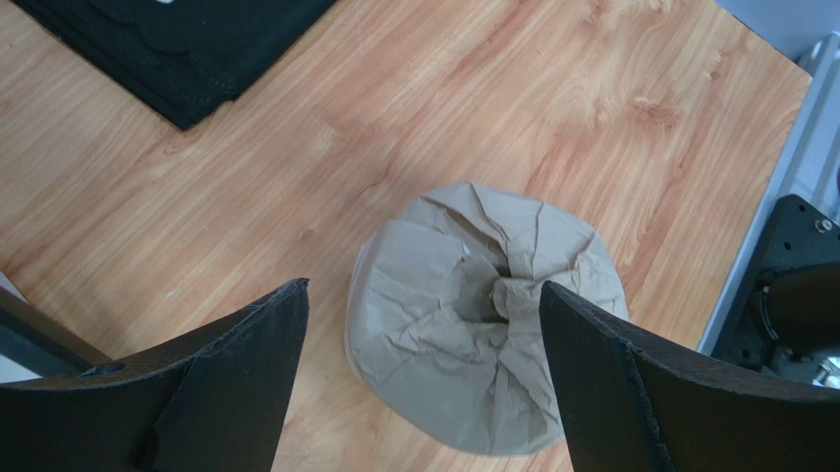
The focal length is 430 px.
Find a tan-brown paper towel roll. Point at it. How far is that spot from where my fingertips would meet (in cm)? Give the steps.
Where the fingertips would meet: at (423, 294), depth ≈ 14.9 cm
Tan-brown paper towel roll: at (456, 264), depth ≈ 15.3 cm
Ahead = object depth − fingertip depth = 15.3 − 14.9 = 0.4 cm
Right of the fingertips ≈ 1.2 cm
Down from the fingertips ≈ -1.0 cm
Distance = √(ahead² + right² + down²) = √(0.4² + 1.2² + (-1.0)²) = 1.6 cm
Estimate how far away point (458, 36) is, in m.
0.32
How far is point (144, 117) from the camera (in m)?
0.26
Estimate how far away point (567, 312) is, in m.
0.12
